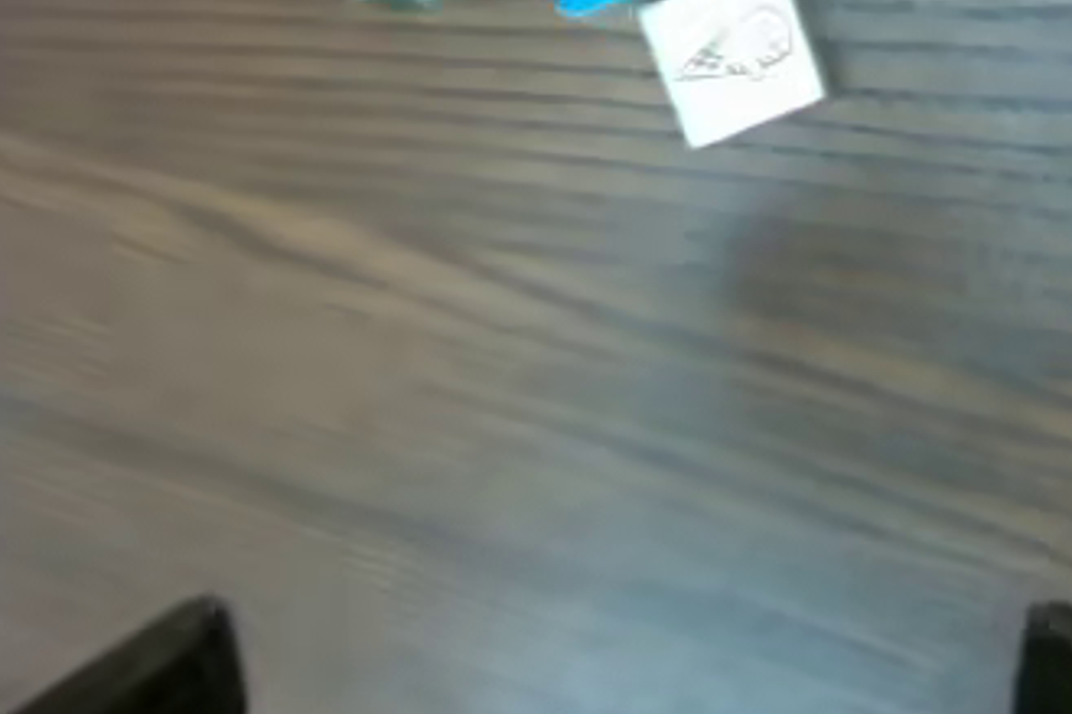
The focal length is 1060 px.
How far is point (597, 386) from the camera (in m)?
0.256
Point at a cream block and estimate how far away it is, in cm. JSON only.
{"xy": [734, 50], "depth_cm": 20.8}
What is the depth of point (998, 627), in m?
0.241
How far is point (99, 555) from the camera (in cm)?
30.0
